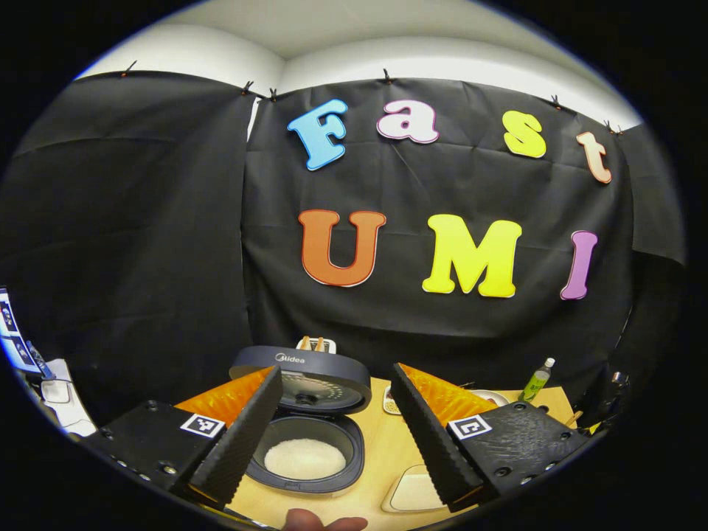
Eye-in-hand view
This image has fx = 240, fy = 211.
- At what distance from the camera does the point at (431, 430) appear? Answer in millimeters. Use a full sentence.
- Seen from the camera, the point at (431, 430) lies at a depth of 71 millimetres.
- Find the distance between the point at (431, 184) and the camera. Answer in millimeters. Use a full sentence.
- The point at (431, 184) has a depth from the camera of 697 millimetres.
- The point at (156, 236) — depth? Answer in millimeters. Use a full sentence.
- The point at (156, 236) appears at a camera distance of 553 millimetres.
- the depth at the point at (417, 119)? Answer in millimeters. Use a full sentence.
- The depth of the point at (417, 119) is 652 millimetres.
